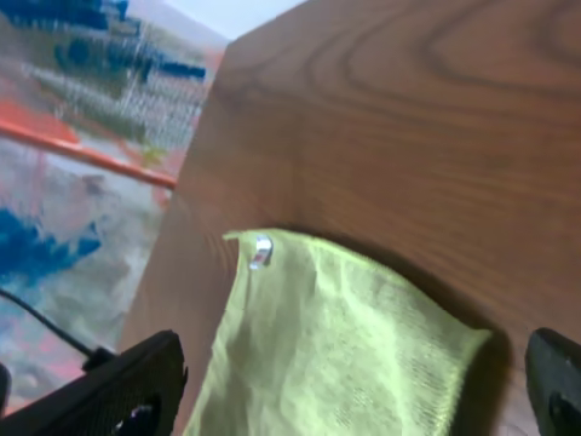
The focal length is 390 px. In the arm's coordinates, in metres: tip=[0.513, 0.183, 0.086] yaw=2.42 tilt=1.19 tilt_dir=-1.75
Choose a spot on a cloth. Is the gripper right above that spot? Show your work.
Cloth: pixel (328, 351)
Going straight down, the gripper lands at: (547, 383)
Offset right in the image ≈ -0.143 m
Offset up in the image ≈ 0.029 m
Image right, in the arm's axes = (cos(yaw), sin(yaw)) = (cos(2.42), sin(2.42)) = (-0.751, 0.661)
Image up, in the arm's axes = (-sin(yaw), cos(yaw)) = (-0.661, -0.751)
Move = offset right × image right + offset up × image up = -0.143 × (-0.751, 0.661) + 0.029 × (-0.661, -0.751) = (0.088, -0.116) m
Goal = tip + move = (0.513, 0.183) + (0.088, -0.116) = (0.601, 0.067) m
Length of the move = √(0.088² + (-0.116)²) = 0.146 m
Lined up (within 0.02 m)? 0.146 ≥ 0.02, so no
